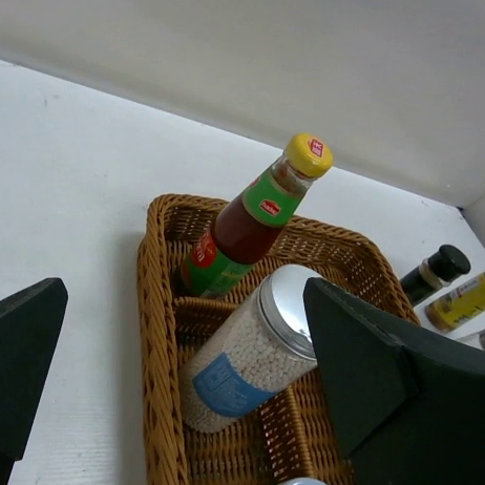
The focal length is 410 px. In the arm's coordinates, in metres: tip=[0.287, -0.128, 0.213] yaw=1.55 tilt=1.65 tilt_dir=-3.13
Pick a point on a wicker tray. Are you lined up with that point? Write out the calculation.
Wicker tray: pixel (283, 441)
Where the gripper would land if it went straight down: (69, 452)
Offset right in the picture ≈ 0.149 m
Offset up in the picture ≈ 0.014 m
Picture right, in the arm's axes = (cos(yaw), sin(yaw)) = (cos(1.55), sin(1.55)) = (0.021, 1.000)
Picture up, in the arm's axes = (-sin(yaw), cos(yaw)) = (-1.000, 0.021)
Move = offset right × picture right + offset up × picture up = 0.149 × (0.021, 1.000) + 0.014 × (-1.000, 0.021) = (-0.011, 0.149) m
Target = tip + move = (0.287, -0.128) + (-0.011, 0.149) = (0.276, 0.021) m
Length of the move = √((-0.011)² + 0.149²) = 0.149 m
Lined up (within 0.02 m)? 0.149 ≥ 0.02, so no
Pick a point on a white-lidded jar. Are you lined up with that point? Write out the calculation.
White-lidded jar: pixel (260, 351)
Where the gripper would land if it went straight down: (69, 452)
Offset right in the picture ≈ 0.077 m
Offset up in the picture ≈ 0.028 m
Picture right, in the arm's axes = (cos(yaw), sin(yaw)) = (cos(1.55), sin(1.55)) = (0.021, 1.000)
Picture up, in the arm's axes = (-sin(yaw), cos(yaw)) = (-1.000, 0.021)
Move = offset right × picture right + offset up × picture up = 0.077 × (0.021, 1.000) + 0.028 × (-1.000, 0.021) = (-0.026, 0.078) m
Target = tip + move = (0.287, -0.128) + (-0.026, 0.078) = (0.261, -0.050) m
Length of the move = √((-0.026)² + 0.078²) = 0.082 m
Lined up (within 0.02 m)? 0.082 ≥ 0.02, so no
